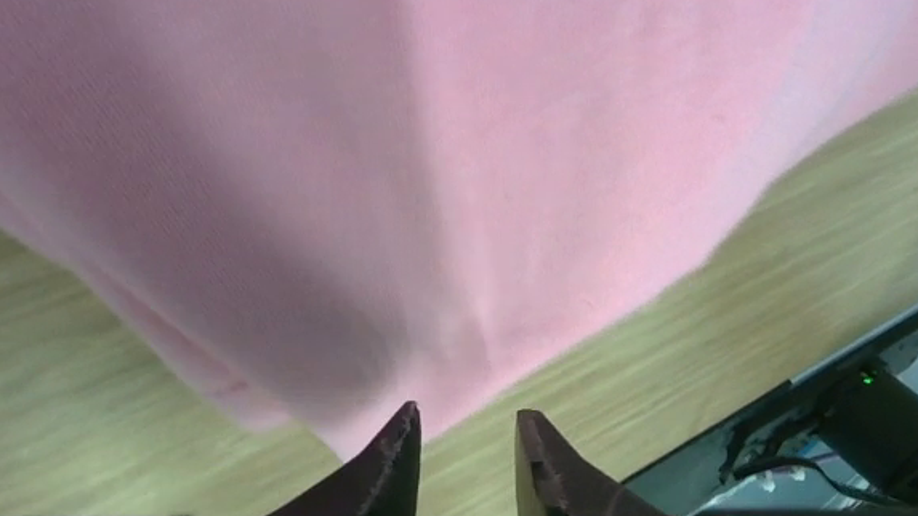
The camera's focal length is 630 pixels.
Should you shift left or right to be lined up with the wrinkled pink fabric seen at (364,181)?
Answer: left
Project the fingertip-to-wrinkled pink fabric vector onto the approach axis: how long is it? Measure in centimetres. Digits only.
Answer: 2.2
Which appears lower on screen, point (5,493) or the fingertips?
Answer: point (5,493)
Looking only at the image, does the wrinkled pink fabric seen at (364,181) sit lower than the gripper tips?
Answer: no
